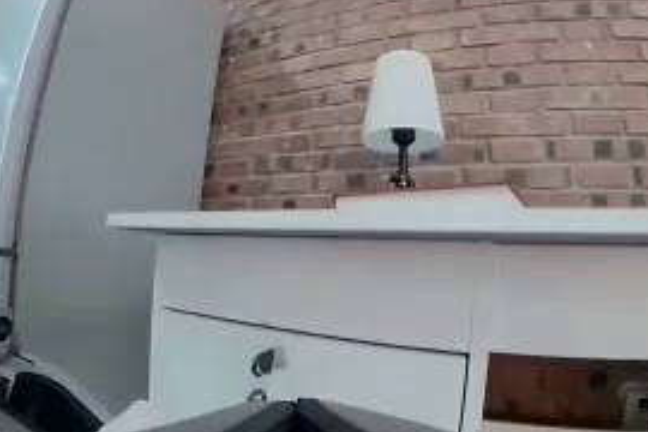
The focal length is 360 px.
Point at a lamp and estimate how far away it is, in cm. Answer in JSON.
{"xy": [402, 121], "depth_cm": 61.1}
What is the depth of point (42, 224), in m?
0.578
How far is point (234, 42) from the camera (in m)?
1.103
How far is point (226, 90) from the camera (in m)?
1.090
